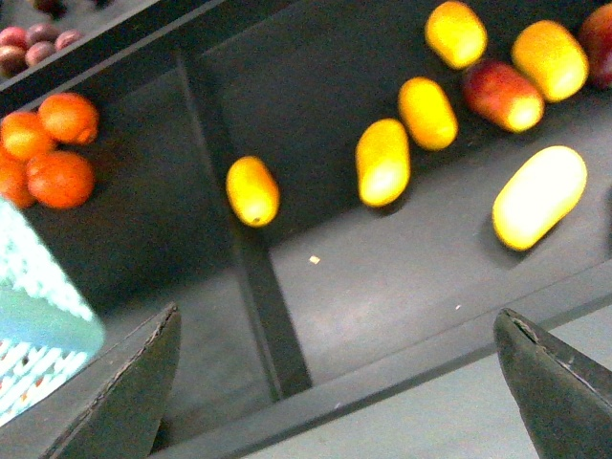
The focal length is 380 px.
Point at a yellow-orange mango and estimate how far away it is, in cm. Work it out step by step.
Position in the image: (252, 191)
Edge pixels: (229, 205), (273, 180)
Apparent size = √((273 − 229)² + (205 − 180)²) = 51 px
True size ≈ 7.1 cm
Distance from the camera = focal length × true size / apparent size = 380 × 7.1 / 51 = 52.9 cm
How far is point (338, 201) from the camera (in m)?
0.515
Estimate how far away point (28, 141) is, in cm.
71.1
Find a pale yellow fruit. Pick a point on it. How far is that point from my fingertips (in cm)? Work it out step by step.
Where the fingertips would meet: pixel (336, 319), depth ≈ 10.0 cm
Pale yellow fruit: pixel (539, 195), depth ≈ 38.7 cm
Ahead = object depth − fingertip depth = 38.7 − 10.0 = 28.7 cm
Right of the fingertips ≈ 23.1 cm
Down from the fingertips ≈ -6.2 cm
Straight-line distance = √(ahead² + right² + down²) = √(28.7² + 23.1² + (-6.2)²) = 37.4 cm
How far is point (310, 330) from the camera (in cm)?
45.1
